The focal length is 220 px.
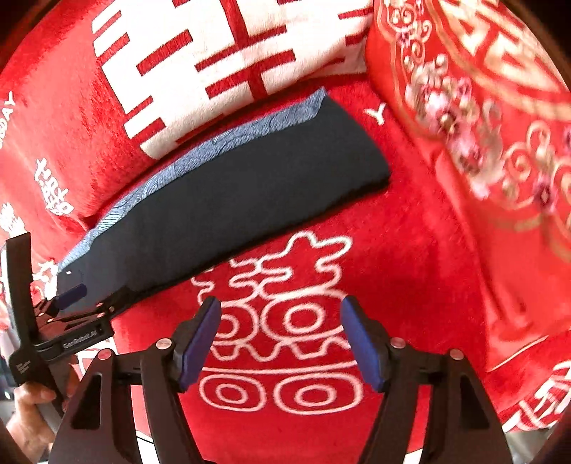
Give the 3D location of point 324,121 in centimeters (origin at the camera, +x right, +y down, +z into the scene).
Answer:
(4.9, -13.0, 21.1)

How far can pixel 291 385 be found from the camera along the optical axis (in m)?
0.177

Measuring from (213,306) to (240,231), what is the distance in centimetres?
12.3

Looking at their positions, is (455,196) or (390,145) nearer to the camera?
(455,196)

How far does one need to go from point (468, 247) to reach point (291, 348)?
194mm

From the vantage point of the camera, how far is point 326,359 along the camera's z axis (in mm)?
175

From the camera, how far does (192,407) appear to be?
200 millimetres

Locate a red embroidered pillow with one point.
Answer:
(482, 143)

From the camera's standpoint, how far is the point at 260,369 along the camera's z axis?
190mm

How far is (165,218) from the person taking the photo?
0.851ft

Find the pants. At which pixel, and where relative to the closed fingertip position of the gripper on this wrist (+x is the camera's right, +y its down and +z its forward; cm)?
(232, 193), offset (-5.3, -8.7, 10.1)

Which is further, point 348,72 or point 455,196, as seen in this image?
point 348,72

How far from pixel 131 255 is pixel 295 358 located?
262mm

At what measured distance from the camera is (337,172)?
189 millimetres

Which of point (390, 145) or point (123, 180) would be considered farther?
point (123, 180)

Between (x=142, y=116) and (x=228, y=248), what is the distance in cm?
22.5

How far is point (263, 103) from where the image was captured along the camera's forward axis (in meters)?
0.281

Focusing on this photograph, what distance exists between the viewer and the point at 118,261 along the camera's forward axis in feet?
0.896

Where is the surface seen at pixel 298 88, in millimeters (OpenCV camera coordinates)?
(27, -230, 273)
